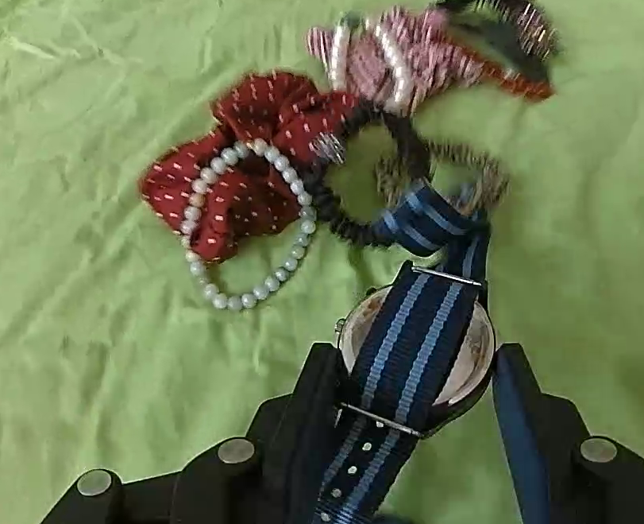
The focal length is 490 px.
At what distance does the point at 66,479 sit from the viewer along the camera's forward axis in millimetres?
146

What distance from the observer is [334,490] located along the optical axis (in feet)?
0.346

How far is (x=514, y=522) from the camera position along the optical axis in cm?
12.8

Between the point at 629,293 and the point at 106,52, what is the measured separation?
336 mm

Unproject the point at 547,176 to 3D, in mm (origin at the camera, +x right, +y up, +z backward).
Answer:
(109, 41, -217)

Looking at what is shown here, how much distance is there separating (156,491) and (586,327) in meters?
0.161

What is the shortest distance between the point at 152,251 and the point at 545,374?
0.163m

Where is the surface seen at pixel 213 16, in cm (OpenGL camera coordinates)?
(-8.2, 16.5, -30.1)

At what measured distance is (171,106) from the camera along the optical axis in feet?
0.821

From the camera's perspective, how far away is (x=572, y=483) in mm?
68

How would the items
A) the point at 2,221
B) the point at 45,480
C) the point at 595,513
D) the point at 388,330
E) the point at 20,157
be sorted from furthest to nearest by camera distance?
1. the point at 20,157
2. the point at 2,221
3. the point at 45,480
4. the point at 388,330
5. the point at 595,513

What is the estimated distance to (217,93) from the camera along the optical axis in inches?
10.05

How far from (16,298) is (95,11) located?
24.5 cm

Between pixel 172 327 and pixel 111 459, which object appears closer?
pixel 111 459

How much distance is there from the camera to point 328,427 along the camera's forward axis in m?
0.098

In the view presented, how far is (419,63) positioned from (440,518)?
0.218m

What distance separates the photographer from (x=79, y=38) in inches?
11.78

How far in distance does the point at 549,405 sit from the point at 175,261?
15.6 centimetres

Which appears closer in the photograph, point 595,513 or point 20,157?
point 595,513

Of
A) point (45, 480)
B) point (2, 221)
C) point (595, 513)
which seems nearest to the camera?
point (595, 513)

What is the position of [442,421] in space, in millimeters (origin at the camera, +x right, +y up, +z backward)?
(27, -37, -106)

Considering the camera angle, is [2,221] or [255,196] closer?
[255,196]

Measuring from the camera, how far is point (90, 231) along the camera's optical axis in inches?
8.10
